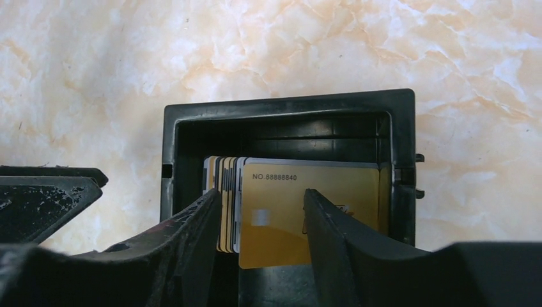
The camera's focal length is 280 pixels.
which is deeper the spot at <510, 167> or the spot at <407, 240>
Use a full sentence. Out of the spot at <510, 167> and the spot at <407, 240>, the one further from the camera is the spot at <510, 167>.
which is deeper the spot at <101, 16> or the spot at <225, 64>
Use a full sentence. Out of the spot at <101, 16> and the spot at <225, 64>, the one further from the camera is the spot at <101, 16>.
which is deeper the spot at <368, 141> or the spot at <342, 114>
Use a full sentence. Out of the spot at <368, 141> and the spot at <342, 114>, the one further from the camera is the spot at <368, 141>.
